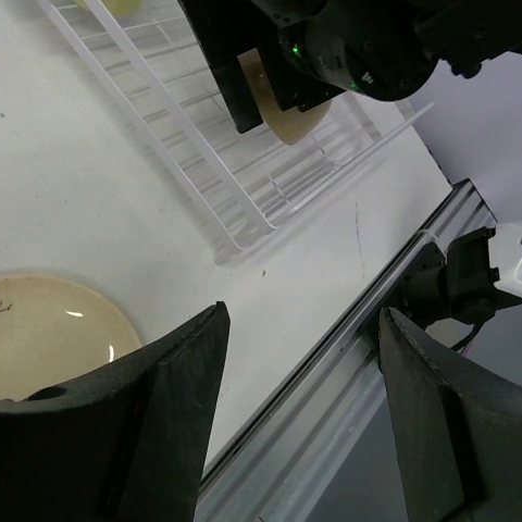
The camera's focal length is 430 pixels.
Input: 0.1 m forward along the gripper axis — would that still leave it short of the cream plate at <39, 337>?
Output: nope
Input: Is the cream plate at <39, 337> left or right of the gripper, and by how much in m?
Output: 0.195 m to the left
